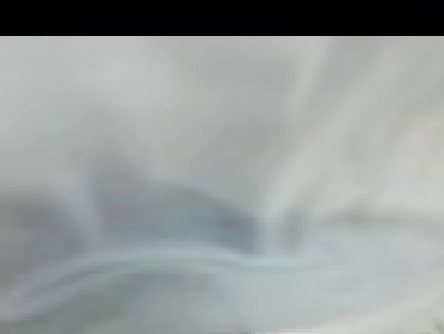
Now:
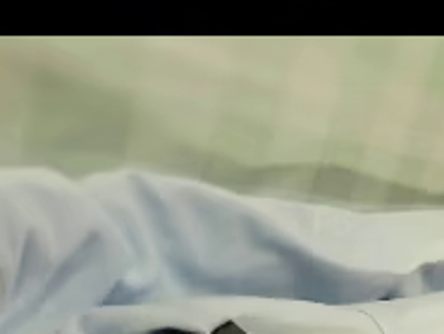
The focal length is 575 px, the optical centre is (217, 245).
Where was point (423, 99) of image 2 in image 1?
out of view
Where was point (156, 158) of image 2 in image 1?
out of view
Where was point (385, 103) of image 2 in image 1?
out of view
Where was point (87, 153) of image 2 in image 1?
out of view
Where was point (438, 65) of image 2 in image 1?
out of view
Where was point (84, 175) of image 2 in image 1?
out of view
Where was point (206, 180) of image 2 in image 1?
out of view
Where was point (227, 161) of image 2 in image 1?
out of view
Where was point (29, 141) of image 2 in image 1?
out of view
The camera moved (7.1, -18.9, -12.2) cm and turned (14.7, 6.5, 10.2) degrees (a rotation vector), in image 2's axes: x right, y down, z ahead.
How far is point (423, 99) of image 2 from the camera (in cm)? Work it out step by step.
Same point in image 1: out of view, so can't triangulate
Depth ≈ 33.5 cm
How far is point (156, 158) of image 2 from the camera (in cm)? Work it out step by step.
Same point in image 1: out of view, so can't triangulate
Depth ≈ 22.6 cm
